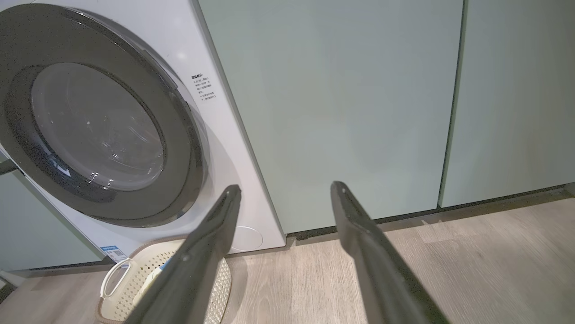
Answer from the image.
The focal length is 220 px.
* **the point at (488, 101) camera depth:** 42 cm
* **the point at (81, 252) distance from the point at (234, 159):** 68 cm
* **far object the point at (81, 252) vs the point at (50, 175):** The point at (81, 252)
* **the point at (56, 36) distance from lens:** 34 cm
